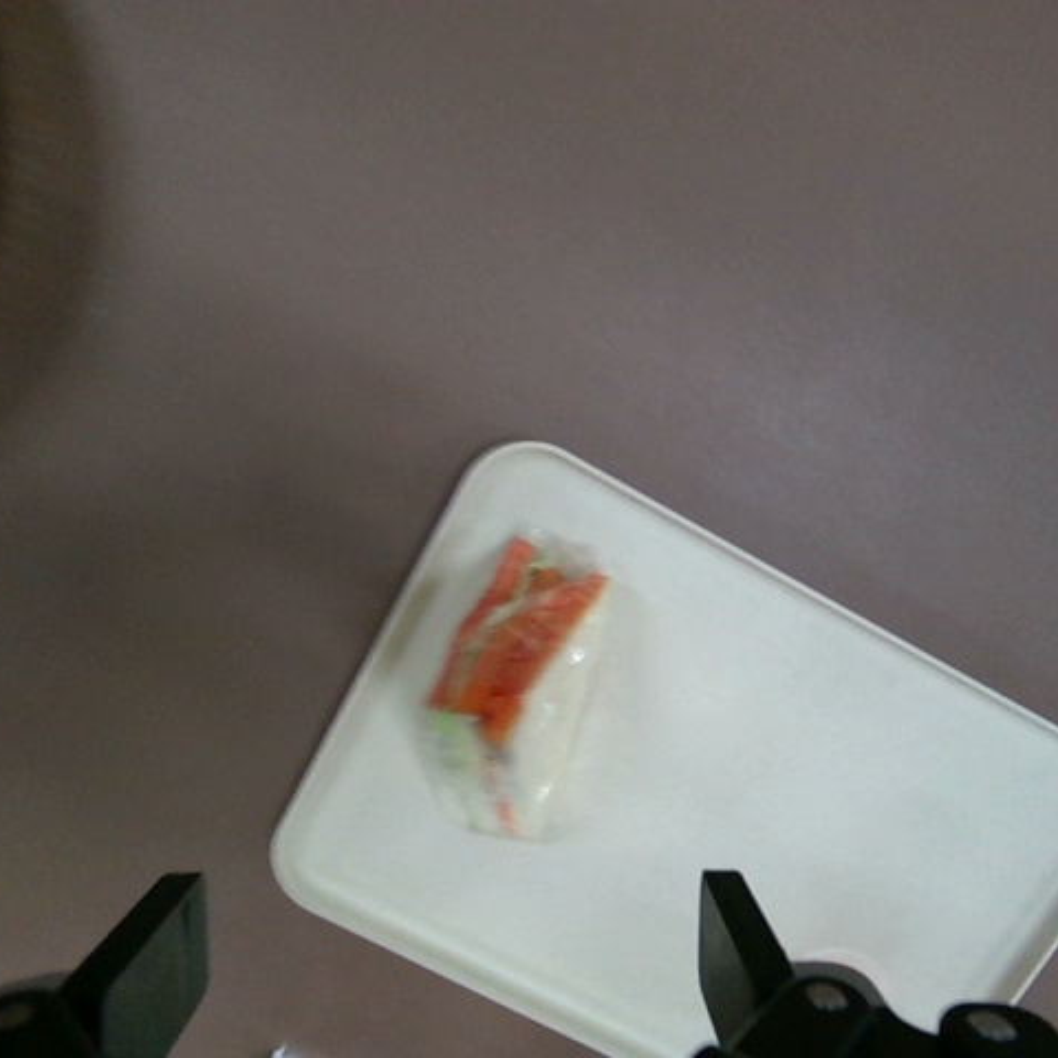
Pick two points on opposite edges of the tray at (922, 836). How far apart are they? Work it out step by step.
True span ~ 37.8 cm
Opposite edges: (375, 646), (1011, 1000)
Apparent span = sqrt((1011 - 375)**2 + (1000 - 646)**2) = 728 px
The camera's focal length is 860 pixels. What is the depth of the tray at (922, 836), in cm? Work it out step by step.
Distance = focal length * true span / apparent span = 860 * 37.8 / 728 = 44.7 cm
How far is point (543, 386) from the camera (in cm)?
39.7
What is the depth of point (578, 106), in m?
0.376
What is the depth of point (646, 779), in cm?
42.6
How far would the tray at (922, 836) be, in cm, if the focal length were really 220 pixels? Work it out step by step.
Distance = focal length * true span / apparent span = 220 * 37.8 / 728 = 11.4 cm
